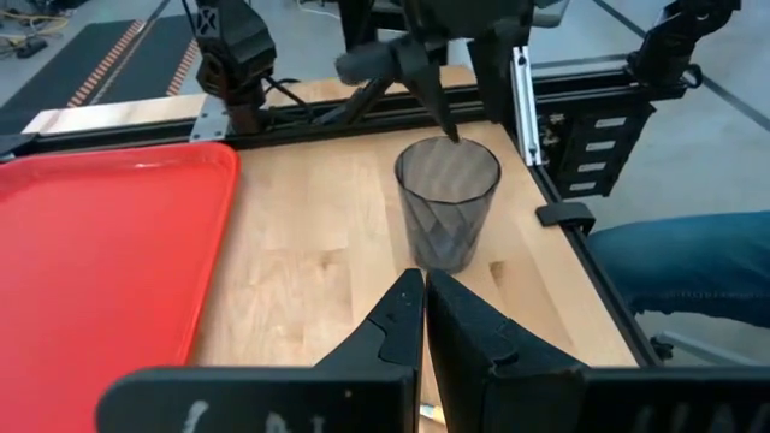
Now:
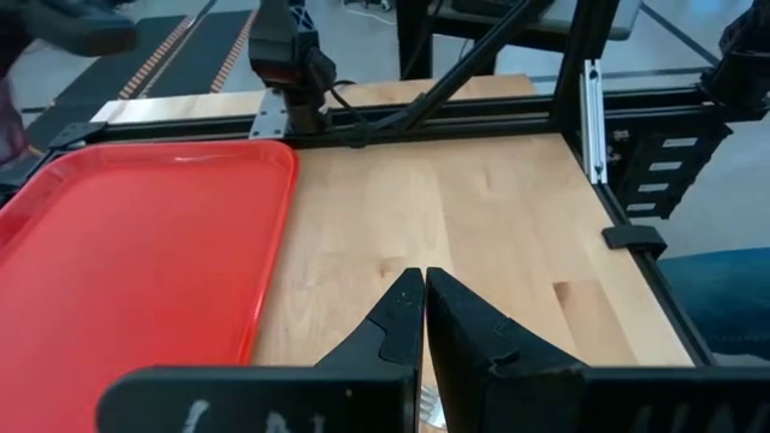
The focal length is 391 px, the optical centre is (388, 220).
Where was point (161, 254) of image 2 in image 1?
[99, 264]
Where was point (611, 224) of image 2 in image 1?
[545, 203]
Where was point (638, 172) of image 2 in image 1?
[575, 153]
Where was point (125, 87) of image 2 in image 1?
[73, 97]
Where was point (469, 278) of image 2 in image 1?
[409, 264]
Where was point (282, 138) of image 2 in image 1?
[223, 140]
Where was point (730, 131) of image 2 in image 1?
[654, 109]
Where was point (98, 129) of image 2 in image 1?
[28, 140]
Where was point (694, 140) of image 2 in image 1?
[623, 119]
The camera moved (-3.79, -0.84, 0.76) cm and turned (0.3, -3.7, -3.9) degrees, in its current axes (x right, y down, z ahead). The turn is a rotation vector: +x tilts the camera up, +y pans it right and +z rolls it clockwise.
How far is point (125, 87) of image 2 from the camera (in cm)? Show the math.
Match in image 1: (73, 97)
Lens distortion: small
Without the rotation = (73, 97) rotated by (-0.3, 3.7, 3.9) degrees = (121, 86)
Disparity in x = 121 - 125 = -4 px, too small to triangulate
Depth ≈ 247.1 cm
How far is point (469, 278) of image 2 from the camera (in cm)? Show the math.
Match in image 1: (409, 264)
Lens distortion: small
Without the rotation = (409, 264) rotated by (-0.3, 3.7, 3.9) degrees = (431, 269)
Disparity in x = 431 - 469 = -38 px
Pixels from centre = 431 - 388 = 43 px
Depth = (focal length × move right - pixels from centre × move ahead) / disparity = (391 × (-3.79) - 43 × 0.76) / (-38) = (-1481.89 - 32.68) / (-38) = -1514.57 / (-38) = 39.9 cm
